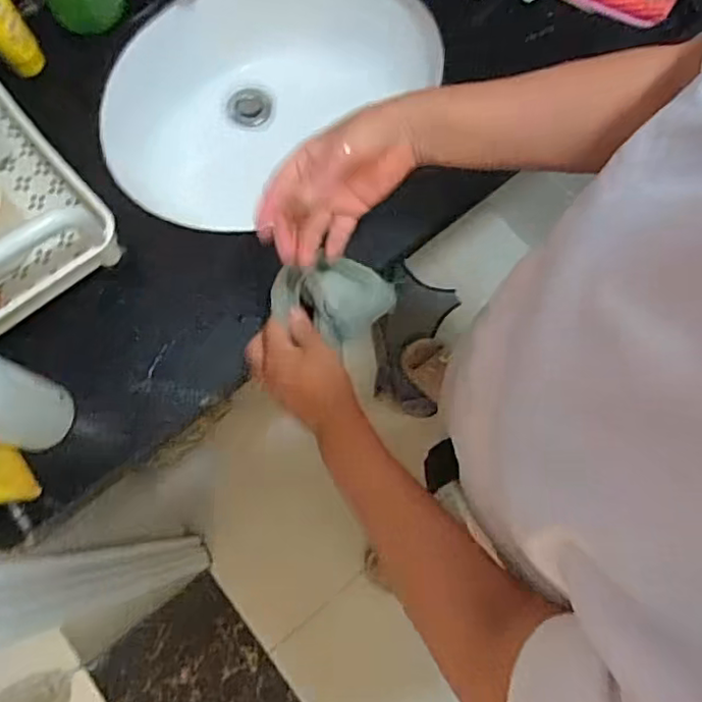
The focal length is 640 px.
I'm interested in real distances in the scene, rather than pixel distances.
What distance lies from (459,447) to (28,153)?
52.6 centimetres

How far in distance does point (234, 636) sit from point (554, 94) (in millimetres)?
1223

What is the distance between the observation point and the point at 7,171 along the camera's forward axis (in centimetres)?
64.4

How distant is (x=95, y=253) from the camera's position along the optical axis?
1.894ft

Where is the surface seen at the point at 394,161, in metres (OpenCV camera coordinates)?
(0.035, -0.154, 0.510)

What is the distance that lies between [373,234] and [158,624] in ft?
3.28

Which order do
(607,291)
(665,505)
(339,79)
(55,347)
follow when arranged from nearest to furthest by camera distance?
(665,505), (607,291), (55,347), (339,79)

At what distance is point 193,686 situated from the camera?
1303mm

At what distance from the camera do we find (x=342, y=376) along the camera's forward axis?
1.818 ft

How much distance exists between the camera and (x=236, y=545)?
139.9 cm

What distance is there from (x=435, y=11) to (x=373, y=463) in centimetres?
59.4

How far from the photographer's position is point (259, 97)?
925 millimetres

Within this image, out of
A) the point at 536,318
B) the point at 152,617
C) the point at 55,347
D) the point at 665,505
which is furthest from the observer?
the point at 152,617

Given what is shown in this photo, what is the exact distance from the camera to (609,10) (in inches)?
30.65

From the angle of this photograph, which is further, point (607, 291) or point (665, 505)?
point (607, 291)

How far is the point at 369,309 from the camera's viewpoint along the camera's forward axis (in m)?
0.60

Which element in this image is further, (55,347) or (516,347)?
(55,347)

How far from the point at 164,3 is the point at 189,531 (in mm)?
988

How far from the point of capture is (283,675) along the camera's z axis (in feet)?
4.42

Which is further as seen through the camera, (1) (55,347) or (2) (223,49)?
(2) (223,49)

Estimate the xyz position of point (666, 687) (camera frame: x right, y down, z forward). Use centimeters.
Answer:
(9.4, 10.0, 20.1)

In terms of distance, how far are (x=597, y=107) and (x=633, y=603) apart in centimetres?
36.4

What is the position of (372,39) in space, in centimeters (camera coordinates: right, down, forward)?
(3.0, -44.2, 88.3)
